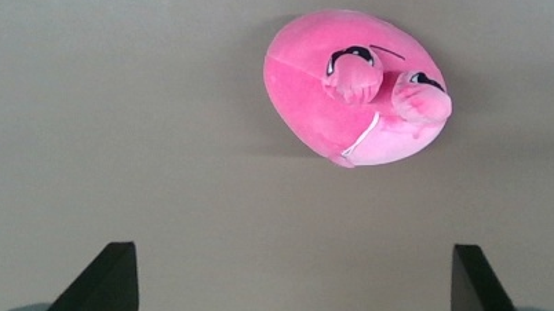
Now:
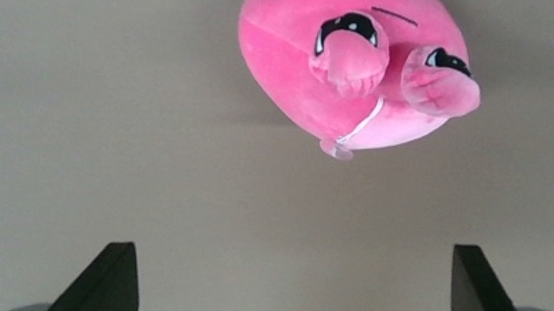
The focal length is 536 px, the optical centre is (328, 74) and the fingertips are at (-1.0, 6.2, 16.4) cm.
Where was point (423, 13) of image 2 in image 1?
[409, 51]
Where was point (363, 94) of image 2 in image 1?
[363, 102]
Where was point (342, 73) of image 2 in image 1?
[348, 83]
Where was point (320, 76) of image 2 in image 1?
[330, 91]
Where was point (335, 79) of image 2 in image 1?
[342, 88]
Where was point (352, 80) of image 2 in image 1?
[355, 88]
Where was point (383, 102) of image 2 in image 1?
[379, 117]
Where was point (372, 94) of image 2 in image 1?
[370, 107]
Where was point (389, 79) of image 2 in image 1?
[383, 96]
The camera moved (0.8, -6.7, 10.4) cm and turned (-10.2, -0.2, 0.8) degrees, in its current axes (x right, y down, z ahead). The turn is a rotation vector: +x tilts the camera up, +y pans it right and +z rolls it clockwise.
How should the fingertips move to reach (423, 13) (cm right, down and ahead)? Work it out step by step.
Match in image 1: (409, 51)
Lens distortion: small
Without the rotation = (409, 51) rotated by (10.2, 0.2, -0.8) degrees = (412, -48)
Shift in y = -48 - 13 = -61 px
Pixels from centre = -48 - 74 = -122 px
Depth = (focal length * move down - pixels from centre * move ahead) / shift = (536 * (-6.7) - (-122) * 10.4) / (-61) = (-3591.2 - (-1268.8)) / (-61) = -2322.4 / (-61) = 38.1 cm
Right of the camera = (x - centre x) * depth / focal length = (423 - 328) * 38.1 / 536 = 6.8 cm
Down from the camera = (y - centre y) * depth / focal length = (13 - 74) * 38.1 / 536 = -4.3 cm
From the fingertips = (right, down, depth) - fingertips = (6.8, -4.3, 38.1) - (-1.0, 6.2, 16.4) = (7.8, -10.5, 21.7) cm
Between the fingers? no
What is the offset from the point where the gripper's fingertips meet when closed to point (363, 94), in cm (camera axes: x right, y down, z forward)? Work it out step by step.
Match in image 1: (363, 102)
Lens distortion: small
Without the rotation = (363, 102) rotated by (10.2, 0.2, -0.8) degrees = (365, 6)
Shift in y = 6 - 94 = -88 px
Pixels from centre = 6 - 74 = -68 px
Depth = (focal length * move down - pixels from centre * move ahead) / shift = (536 * (-6.7) - (-68) * 10.4) / (-88) = (-3591.2 - (-707.2)) / (-88) = -2884 / (-88) = 32.8 cm
Right of the camera = (x - centre x) * depth / focal length = (363 - 328) * 32.8 / 536 = 2.1 cm
Down from the camera = (y - centre y) * depth / focal length = (94 - 74) * 32.8 / 536 = 1.2 cm
From the fingertips = (right, down, depth) - fingertips = (2.1, 1.2, 32.8) - (-1.0, 6.2, 16.4) = (3.1, -5.0, 16.4) cm
Between the fingers? no
